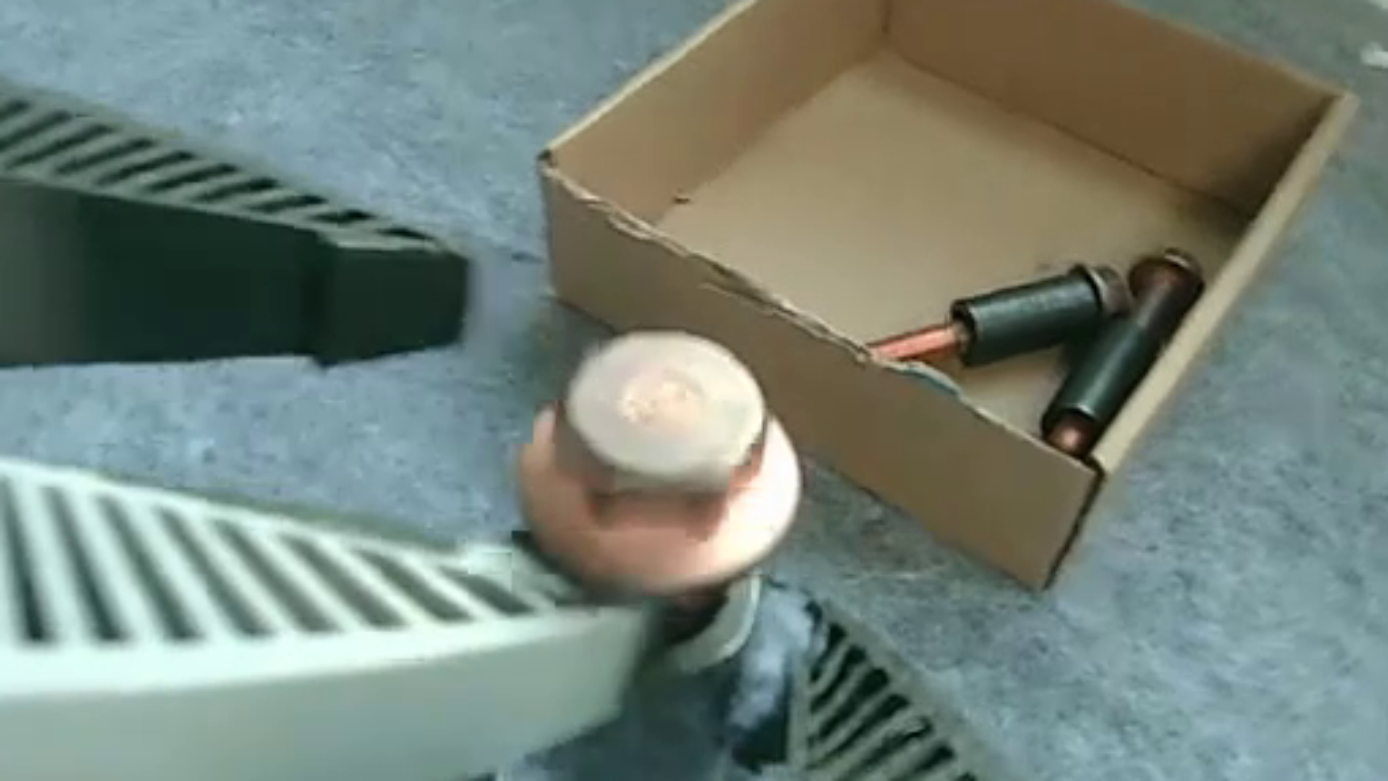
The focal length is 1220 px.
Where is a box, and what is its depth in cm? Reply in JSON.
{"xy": [918, 123], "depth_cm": 39.4}
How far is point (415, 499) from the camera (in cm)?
29.6
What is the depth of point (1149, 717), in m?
0.261
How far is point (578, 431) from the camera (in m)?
0.086
